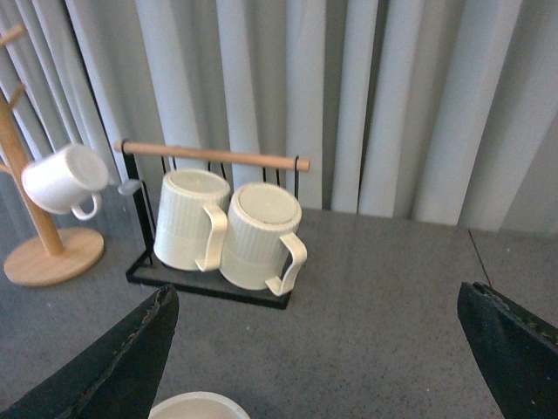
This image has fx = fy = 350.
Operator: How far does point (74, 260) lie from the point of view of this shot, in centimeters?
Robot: 50.8 centimeters
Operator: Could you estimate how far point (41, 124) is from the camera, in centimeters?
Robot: 69.8 centimeters
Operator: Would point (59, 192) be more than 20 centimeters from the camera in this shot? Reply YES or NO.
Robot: YES
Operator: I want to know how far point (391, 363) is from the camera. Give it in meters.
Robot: 0.379 meters
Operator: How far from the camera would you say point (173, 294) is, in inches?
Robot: 3.9 inches
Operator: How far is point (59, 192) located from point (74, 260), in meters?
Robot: 0.129 meters
